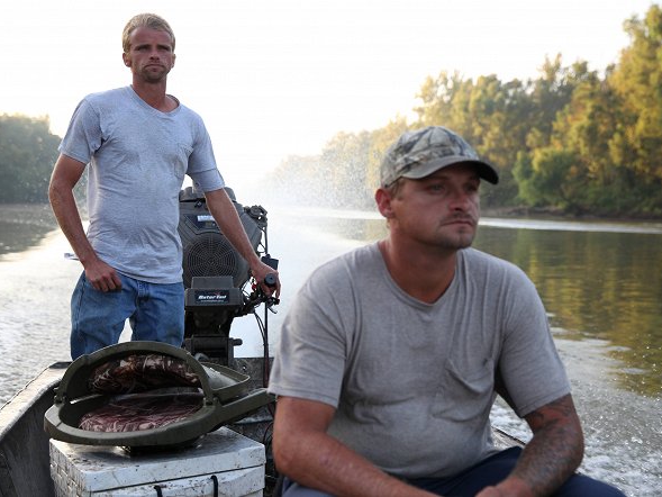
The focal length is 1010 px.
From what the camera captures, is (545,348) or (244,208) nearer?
(545,348)

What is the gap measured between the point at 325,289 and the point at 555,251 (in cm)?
2694

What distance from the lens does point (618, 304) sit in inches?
589

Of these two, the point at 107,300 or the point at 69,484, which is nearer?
the point at 69,484

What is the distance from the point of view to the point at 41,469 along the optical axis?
4098mm

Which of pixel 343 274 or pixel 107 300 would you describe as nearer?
pixel 343 274

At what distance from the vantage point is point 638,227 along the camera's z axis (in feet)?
177

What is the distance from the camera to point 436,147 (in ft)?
9.20

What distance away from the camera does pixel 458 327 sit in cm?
291

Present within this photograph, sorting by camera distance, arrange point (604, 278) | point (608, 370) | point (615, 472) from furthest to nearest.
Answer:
1. point (604, 278)
2. point (608, 370)
3. point (615, 472)

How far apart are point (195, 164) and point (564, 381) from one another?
240 centimetres

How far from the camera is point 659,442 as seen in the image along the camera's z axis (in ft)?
21.9

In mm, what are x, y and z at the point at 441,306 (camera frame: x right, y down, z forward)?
(314, 165, 2890)

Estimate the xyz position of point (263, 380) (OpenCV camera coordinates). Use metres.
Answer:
(-0.35, 0.68, 5.20)

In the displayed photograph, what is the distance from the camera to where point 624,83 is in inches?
3061

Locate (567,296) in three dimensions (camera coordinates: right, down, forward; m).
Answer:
(3.67, 0.74, 15.81)

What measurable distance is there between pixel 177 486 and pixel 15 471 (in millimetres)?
1016

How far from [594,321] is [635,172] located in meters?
69.5

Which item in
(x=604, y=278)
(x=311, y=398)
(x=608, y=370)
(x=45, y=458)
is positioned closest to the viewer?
(x=311, y=398)

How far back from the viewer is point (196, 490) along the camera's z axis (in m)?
3.07

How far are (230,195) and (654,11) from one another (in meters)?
71.1

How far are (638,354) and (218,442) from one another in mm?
7875

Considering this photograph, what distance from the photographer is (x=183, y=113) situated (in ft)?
15.2
